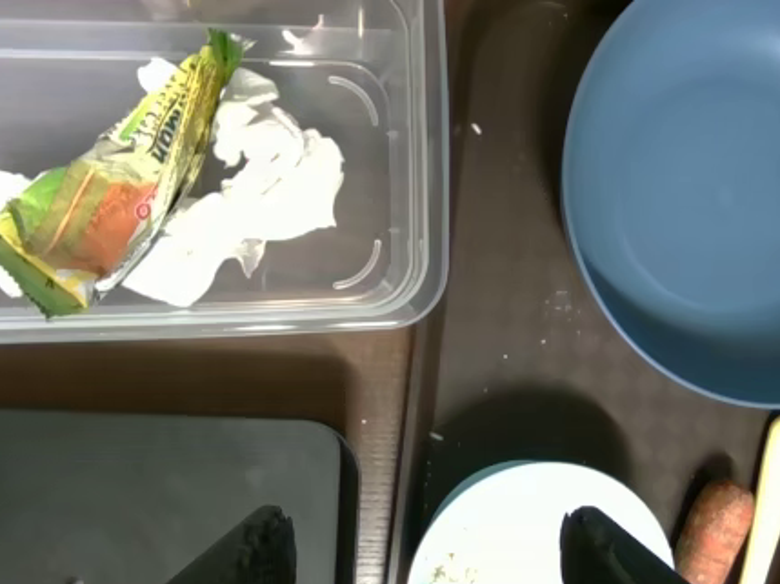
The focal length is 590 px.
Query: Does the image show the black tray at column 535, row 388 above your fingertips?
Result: Yes
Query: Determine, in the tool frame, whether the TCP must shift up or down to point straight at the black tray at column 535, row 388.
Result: Down
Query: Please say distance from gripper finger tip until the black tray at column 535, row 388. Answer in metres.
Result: 0.213 metres
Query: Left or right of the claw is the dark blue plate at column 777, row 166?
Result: Right
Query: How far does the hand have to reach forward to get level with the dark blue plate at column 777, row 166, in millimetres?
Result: 242 millimetres
